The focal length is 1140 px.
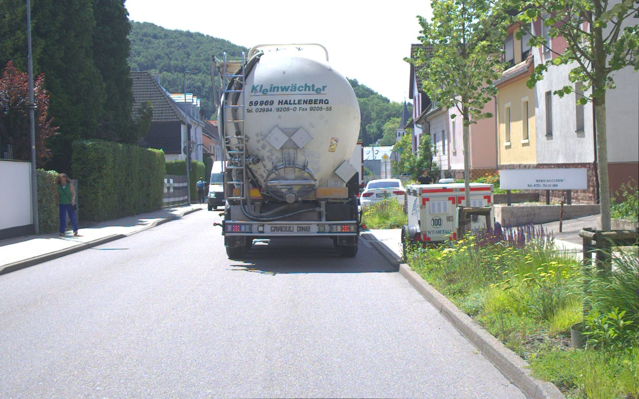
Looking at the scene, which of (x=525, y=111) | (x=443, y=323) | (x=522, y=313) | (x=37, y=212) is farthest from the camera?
(x=525, y=111)

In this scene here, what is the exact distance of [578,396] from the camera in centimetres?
751

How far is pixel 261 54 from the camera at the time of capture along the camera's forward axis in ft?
65.0

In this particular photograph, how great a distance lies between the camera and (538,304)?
431 inches

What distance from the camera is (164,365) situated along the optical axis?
928cm

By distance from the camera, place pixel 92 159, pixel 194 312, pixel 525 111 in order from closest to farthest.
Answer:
pixel 194 312
pixel 92 159
pixel 525 111

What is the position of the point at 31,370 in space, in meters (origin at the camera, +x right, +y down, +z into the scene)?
(-2.31, 1.40, 9.20)

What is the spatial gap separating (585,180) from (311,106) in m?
15.8

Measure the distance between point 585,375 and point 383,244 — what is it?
707 inches

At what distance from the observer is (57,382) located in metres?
8.60

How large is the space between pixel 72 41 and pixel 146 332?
3167 centimetres

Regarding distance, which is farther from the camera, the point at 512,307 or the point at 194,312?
the point at 194,312

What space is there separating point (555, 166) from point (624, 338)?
3159cm

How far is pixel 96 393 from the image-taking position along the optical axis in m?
8.16

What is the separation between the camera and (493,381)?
8690 millimetres

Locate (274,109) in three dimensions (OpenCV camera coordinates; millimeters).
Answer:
(-719, -1429, 19143)

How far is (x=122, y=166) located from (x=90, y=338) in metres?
29.8

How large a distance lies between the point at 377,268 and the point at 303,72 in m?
3.52

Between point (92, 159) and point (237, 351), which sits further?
point (92, 159)

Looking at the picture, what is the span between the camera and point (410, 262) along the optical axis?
20.0 m

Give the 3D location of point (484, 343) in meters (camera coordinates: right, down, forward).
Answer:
(1.52, 1.34, 10.41)

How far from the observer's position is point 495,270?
1464 cm
